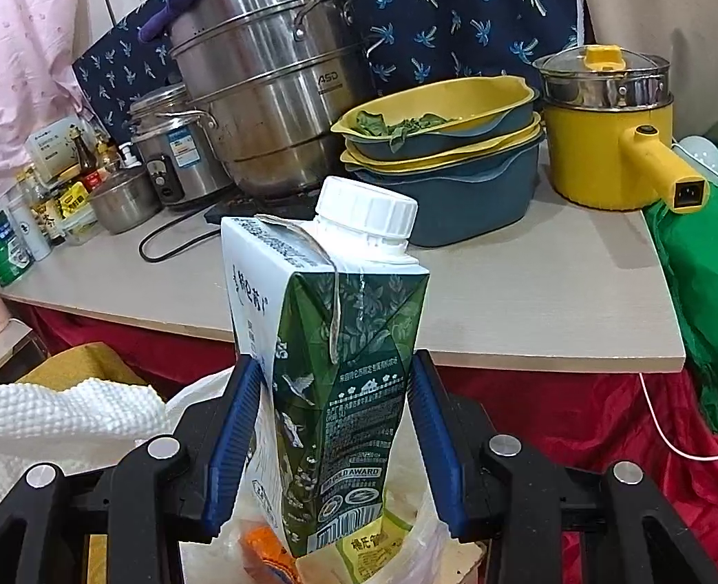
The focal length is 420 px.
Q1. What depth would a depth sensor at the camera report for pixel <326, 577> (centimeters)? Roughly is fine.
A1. 32 cm

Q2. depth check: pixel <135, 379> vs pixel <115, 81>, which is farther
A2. pixel <115, 81>

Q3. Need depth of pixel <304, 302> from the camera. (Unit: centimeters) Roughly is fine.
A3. 9 cm

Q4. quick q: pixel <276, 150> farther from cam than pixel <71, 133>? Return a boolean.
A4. false

